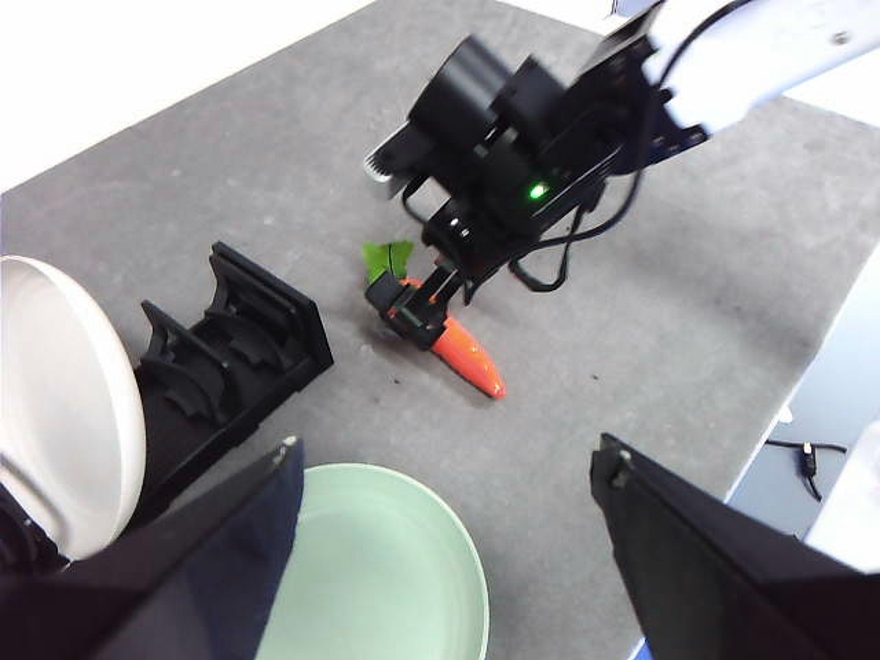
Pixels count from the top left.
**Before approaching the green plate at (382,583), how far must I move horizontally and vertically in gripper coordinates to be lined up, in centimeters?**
Move 4.4 centimeters to the left and 23.0 centimeters down.

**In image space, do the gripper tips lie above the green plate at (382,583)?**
Yes.

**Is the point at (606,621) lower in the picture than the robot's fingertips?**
Yes.

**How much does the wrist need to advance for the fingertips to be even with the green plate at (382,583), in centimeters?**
About 21.5 centimeters, forward only.

